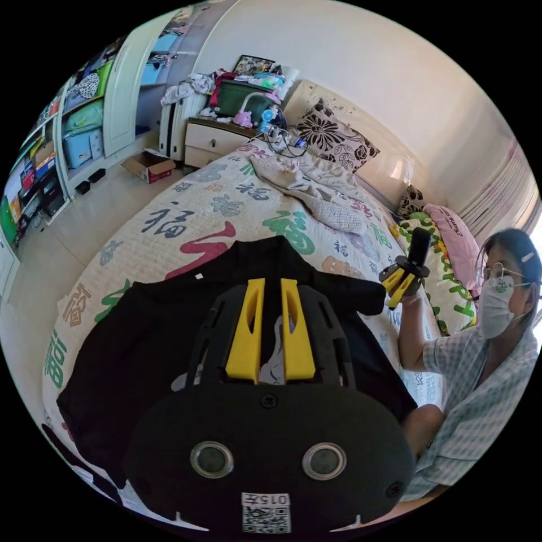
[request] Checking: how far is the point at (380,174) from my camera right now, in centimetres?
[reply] 109.7
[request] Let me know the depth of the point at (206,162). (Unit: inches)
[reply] 37.5
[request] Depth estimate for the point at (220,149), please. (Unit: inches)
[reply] 33.3
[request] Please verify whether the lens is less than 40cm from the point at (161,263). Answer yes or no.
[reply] Yes.
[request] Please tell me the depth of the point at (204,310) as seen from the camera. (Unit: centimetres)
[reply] 22.9
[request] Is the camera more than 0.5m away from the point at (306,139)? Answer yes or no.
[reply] Yes.
